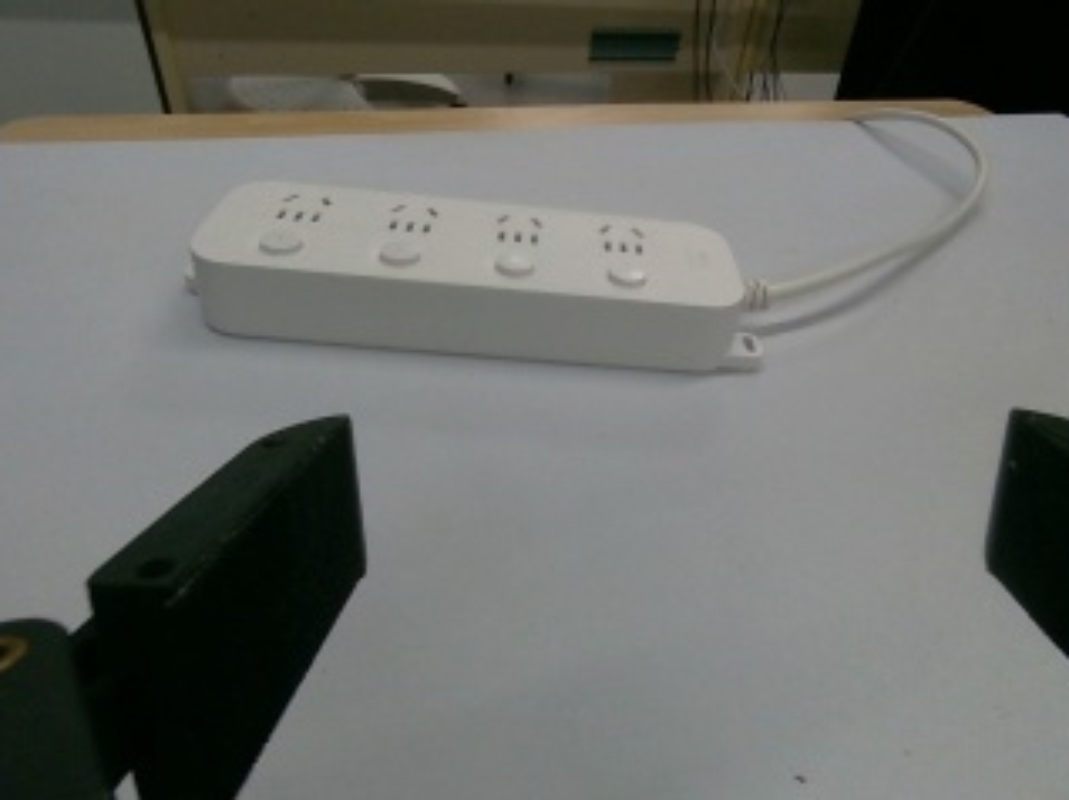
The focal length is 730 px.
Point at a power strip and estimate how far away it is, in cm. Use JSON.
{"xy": [331, 263], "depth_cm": 25.5}
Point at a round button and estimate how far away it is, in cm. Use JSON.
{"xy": [280, 243], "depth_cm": 25.7}
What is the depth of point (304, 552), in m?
0.082
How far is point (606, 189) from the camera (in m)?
0.407
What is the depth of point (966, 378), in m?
0.311
